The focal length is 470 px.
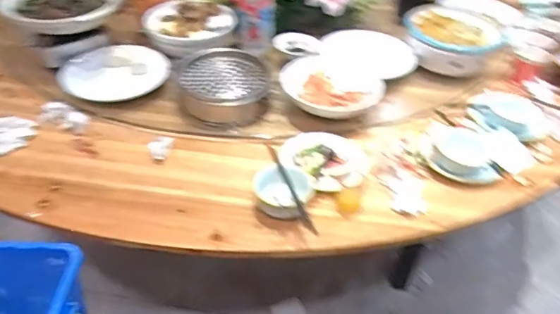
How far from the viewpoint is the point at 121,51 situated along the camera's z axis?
1214mm

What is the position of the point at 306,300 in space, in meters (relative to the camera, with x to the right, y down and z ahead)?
(0.091, 0.494, 1.630)

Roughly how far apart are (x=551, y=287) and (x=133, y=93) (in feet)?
5.03

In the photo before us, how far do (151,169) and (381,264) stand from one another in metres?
0.94

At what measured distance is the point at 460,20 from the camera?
4.227 feet

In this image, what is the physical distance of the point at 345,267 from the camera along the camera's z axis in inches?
63.34

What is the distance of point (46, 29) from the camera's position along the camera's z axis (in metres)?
1.11

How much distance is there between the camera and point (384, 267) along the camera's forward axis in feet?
5.22

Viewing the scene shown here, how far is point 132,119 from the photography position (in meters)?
1.06

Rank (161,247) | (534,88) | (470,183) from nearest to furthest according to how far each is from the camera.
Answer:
(161,247)
(470,183)
(534,88)

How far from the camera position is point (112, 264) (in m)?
1.55

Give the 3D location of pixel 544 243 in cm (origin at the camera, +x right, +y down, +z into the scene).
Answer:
(101.6, 33.1, 181.4)

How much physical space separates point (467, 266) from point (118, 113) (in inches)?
48.87

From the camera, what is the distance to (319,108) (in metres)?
1.08

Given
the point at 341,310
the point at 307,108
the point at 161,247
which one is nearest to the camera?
the point at 161,247

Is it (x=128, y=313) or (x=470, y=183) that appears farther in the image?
(x=128, y=313)

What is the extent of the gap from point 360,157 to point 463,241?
887mm

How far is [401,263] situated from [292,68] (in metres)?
0.81

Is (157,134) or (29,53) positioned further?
(29,53)

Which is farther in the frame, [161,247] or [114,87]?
[114,87]

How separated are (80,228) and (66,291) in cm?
12.9

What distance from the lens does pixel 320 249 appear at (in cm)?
83.1

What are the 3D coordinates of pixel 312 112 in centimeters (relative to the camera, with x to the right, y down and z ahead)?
(7.5, -10.3, 108.3)
